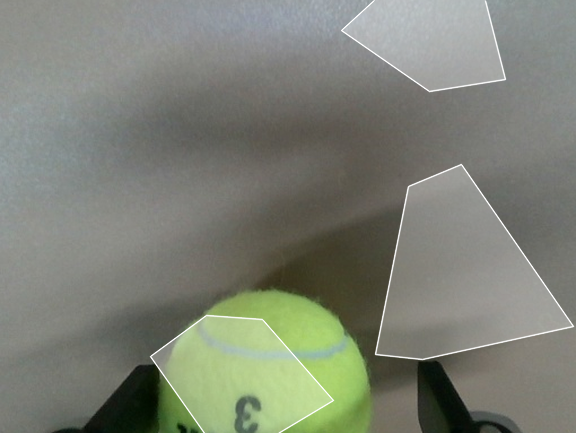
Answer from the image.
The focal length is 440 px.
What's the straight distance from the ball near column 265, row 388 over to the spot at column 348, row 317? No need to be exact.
Around 6cm.
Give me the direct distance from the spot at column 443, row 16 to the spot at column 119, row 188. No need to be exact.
Around 12cm.
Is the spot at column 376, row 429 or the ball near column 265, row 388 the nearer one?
The ball near column 265, row 388.
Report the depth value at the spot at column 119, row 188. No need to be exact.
Around 16cm.
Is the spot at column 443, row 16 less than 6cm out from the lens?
Nope.
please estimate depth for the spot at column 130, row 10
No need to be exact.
Around 14cm.
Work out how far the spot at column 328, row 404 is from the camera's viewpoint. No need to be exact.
Around 12cm.
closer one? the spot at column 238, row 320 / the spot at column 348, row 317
The spot at column 238, row 320.
